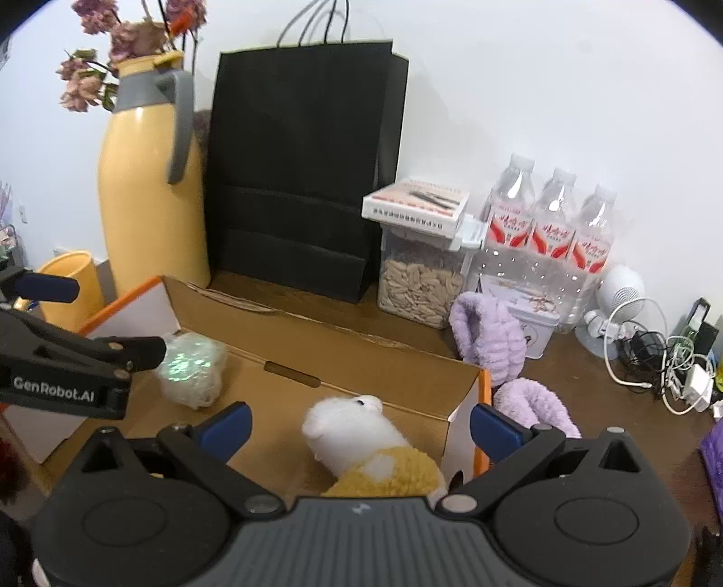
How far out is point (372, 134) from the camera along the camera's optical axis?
325mm

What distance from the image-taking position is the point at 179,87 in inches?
9.04

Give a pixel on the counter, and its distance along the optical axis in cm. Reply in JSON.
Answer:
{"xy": [587, 388], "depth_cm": 35.6}

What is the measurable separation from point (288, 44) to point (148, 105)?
0.845 ft

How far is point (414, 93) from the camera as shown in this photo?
1.258 feet

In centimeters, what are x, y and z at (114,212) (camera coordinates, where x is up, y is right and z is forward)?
(13.3, -29.1, 29.8)

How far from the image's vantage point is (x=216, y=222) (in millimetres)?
455

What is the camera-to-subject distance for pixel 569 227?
379mm

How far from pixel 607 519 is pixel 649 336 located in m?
0.538

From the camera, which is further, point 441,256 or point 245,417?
point 441,256

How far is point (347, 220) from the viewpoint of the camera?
1.285ft

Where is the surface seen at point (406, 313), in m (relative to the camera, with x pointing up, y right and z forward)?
(0.016, 0.056, 0.424)

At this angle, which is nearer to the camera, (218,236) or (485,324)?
(485,324)

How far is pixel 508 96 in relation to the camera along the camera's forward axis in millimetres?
344

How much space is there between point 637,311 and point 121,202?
2.281ft

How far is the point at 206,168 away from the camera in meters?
0.419

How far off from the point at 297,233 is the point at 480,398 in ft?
1.023

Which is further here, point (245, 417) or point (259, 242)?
point (259, 242)
